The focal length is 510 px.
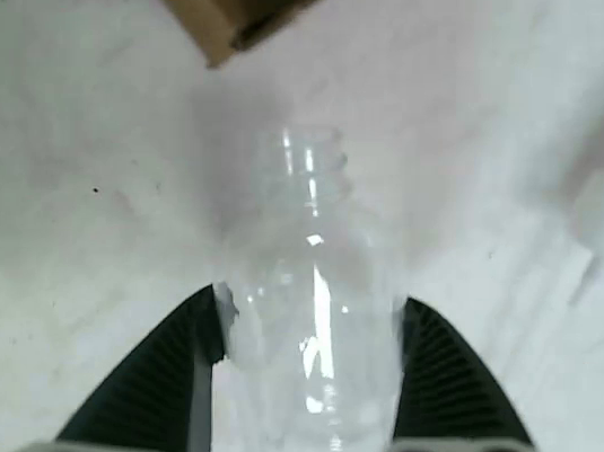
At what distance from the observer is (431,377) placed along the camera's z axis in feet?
0.327

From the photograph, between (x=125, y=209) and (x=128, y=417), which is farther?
(x=125, y=209)

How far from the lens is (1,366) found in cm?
16.0

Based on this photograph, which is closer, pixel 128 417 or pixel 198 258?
pixel 128 417

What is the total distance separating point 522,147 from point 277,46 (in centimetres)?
6.7

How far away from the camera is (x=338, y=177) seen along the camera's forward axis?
13.2cm

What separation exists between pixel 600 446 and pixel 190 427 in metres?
0.153

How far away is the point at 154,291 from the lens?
14.9 cm

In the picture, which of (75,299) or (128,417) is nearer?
(128,417)

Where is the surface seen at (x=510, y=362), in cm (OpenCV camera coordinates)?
(6.4, 4.2, 15.7)

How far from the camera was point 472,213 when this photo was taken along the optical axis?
0.138 meters

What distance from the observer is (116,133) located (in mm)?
132

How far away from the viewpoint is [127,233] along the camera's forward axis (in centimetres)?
14.1

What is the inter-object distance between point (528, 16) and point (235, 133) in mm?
75

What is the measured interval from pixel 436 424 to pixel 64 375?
0.404 feet

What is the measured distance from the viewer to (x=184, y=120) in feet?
0.429

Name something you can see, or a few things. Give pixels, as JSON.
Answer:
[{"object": "uncapped bottle", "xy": [313, 239]}]

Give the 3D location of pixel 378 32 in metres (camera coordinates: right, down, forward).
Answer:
(0.018, -0.046, 0.121)
